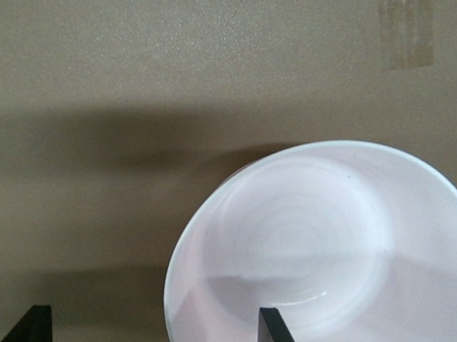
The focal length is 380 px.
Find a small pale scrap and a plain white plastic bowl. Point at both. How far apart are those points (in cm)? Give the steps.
Small pale scrap: pixel (405, 16), depth ≈ 15.9 cm
Plain white plastic bowl: pixel (348, 235), depth ≈ 17.9 cm
Gap in the image plane ≈ 9.7 cm
Depth gap = 17.9 - 15.9 = 2.0 cm
Straight-line distance = √(gap in the image plane² + depth gap²) = √(9.7² + 2.0²) = 9.9 cm
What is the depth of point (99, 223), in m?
0.177
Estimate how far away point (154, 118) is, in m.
0.167
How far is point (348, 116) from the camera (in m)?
0.168
